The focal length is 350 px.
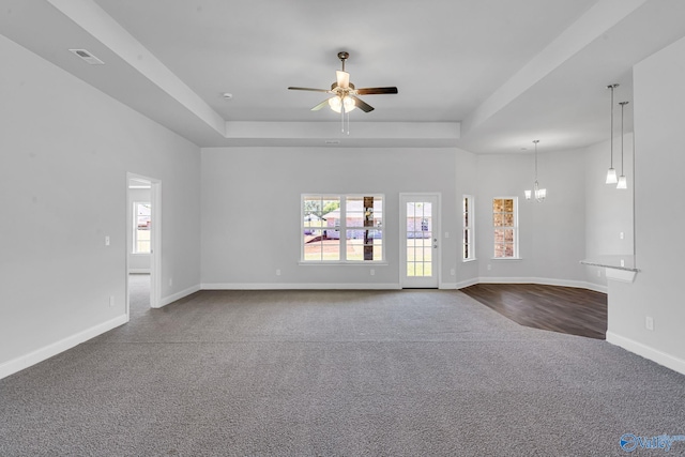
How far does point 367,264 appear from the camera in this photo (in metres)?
6.90

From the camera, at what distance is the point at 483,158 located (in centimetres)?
763

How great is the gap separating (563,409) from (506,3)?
3.15m

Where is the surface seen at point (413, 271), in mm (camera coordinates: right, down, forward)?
(1424, 857, 6934)

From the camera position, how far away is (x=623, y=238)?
6.23 m

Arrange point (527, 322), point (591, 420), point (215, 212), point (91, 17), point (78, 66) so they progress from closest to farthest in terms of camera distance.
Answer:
point (591, 420) < point (91, 17) < point (78, 66) < point (527, 322) < point (215, 212)

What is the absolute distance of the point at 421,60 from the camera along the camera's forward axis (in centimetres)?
389

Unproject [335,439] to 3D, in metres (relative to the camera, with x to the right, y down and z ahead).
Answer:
(-0.04, 1.25, 2.05)

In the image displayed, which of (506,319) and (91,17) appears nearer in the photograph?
(91,17)

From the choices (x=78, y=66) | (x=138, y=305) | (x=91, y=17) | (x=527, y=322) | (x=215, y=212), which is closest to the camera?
(x=91, y=17)

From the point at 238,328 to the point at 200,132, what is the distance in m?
3.35

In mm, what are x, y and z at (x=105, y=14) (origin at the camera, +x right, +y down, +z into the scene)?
(-2032, -1834, 2969)

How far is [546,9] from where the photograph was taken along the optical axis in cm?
294

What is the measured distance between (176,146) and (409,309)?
4.69 m

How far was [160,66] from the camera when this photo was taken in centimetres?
393

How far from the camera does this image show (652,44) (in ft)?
9.86

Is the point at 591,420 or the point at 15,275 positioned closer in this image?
the point at 591,420

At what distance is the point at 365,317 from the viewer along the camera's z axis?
188 inches

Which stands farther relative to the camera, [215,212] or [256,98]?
[215,212]

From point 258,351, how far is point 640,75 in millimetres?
4593

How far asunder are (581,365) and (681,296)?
3.25ft

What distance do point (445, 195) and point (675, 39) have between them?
417 cm

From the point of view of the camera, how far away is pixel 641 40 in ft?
9.58
